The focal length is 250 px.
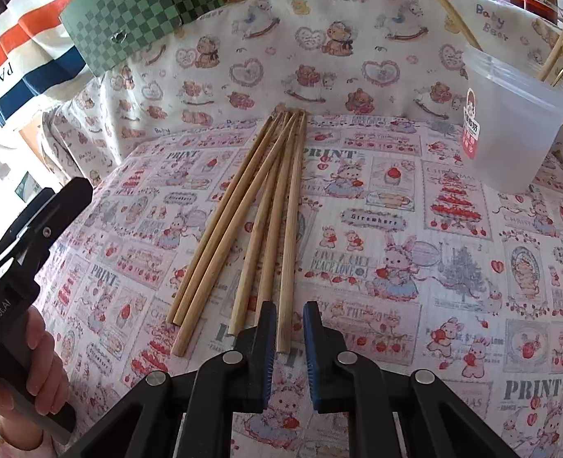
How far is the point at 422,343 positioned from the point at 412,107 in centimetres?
21.5

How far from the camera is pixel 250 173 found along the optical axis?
8.34 inches

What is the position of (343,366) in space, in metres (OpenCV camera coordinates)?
(0.019, 0.043, 0.069)

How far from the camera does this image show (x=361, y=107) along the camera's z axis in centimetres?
22.8

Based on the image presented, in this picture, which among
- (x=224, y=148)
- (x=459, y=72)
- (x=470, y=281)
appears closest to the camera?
(x=470, y=281)

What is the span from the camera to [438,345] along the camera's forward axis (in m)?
0.10

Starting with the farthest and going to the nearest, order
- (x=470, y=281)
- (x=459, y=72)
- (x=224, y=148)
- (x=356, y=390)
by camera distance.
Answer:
(x=224, y=148), (x=459, y=72), (x=470, y=281), (x=356, y=390)

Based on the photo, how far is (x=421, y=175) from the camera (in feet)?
0.57

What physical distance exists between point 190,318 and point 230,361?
0.08 meters

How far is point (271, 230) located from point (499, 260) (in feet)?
0.51

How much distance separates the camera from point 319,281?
0.14 meters

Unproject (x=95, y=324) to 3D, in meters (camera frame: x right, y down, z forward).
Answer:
(-0.165, 0.081, 0.165)

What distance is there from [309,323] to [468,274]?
0.10 m

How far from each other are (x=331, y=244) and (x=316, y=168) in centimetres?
7.6

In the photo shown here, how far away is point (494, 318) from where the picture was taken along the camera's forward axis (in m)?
0.10

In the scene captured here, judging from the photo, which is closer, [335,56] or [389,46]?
[389,46]

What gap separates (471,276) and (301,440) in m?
0.13

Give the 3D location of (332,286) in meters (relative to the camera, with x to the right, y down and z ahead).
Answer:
(0.029, 0.033, 0.140)

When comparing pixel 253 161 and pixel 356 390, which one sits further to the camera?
pixel 253 161

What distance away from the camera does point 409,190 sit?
6.56 inches

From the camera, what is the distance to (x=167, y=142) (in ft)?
1.04

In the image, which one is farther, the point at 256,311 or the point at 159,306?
the point at 159,306

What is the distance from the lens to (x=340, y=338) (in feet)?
0.29
